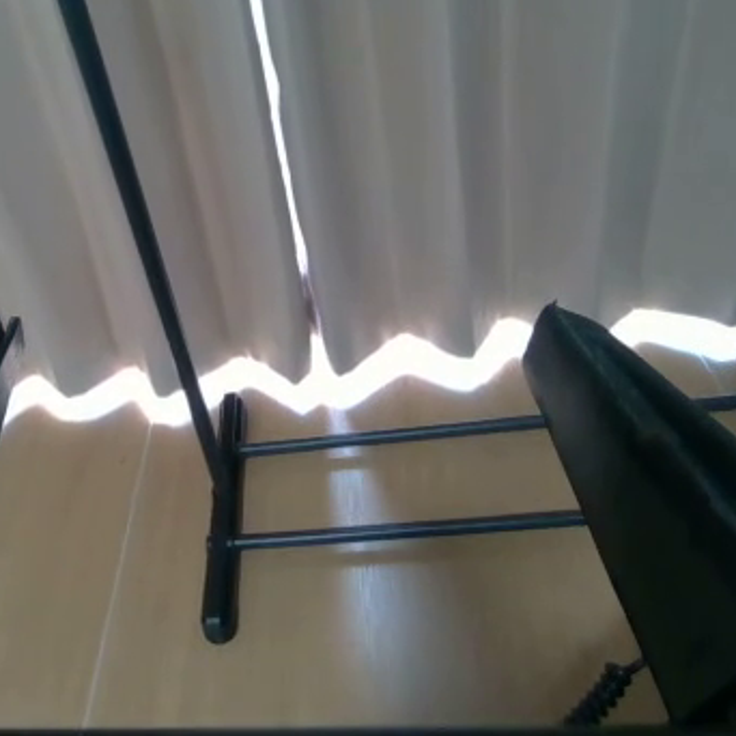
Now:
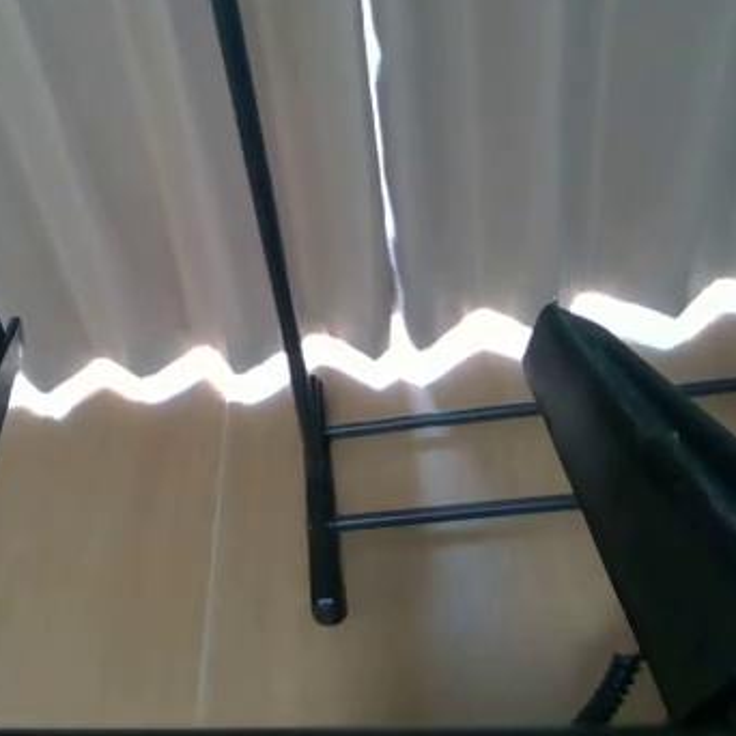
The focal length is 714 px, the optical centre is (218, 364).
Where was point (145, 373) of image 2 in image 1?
[73, 392]
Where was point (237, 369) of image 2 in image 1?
[161, 391]
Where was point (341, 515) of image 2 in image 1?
[244, 534]
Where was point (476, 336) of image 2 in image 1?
[397, 361]
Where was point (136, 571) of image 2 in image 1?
[44, 585]
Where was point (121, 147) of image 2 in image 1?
[41, 168]
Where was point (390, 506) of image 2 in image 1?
[293, 528]
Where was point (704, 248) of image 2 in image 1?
[614, 279]
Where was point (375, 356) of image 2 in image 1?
[296, 379]
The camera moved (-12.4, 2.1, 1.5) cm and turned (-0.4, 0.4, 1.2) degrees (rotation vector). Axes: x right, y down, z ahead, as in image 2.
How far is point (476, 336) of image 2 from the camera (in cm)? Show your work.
Match in image 1: (397, 361)
Lens distortion: small
Without the rotation = (397, 361) rotated by (0.4, -0.4, -1.2) degrees = (392, 352)
Shift in x = 392 − 476 = -84 px
Pixels from centre = 392 − 218 = 174 px
Depth = (focal length × move right − pixels from centre × move ahead) ÷ shift = (714 × (-12.4) − 174 × 1.5) ÷ (-84) = (-8853.6 − 261) ÷ (-84) = -9114.6 ÷ (-84) = 108.5 cm
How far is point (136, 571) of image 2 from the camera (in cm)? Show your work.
Match in image 1: (44, 585)
Lens distortion: small
Without the rotation = (44, 585) rotated by (0.4, -0.4, -1.2) degrees = (44, 584)
Shift in x = 44 − 136 = -92 px
Pixels from centre = 44 − 218 = -174 px
Depth = (focal length × move right − pixels from centre × move ahead) ÷ shift = (714 × (-12.4) − (-174) × 1.5) ÷ (-92) = (-8853.6 − (-261)) ÷ (-92) = -8592.6 ÷ (-92) = 93.4 cm
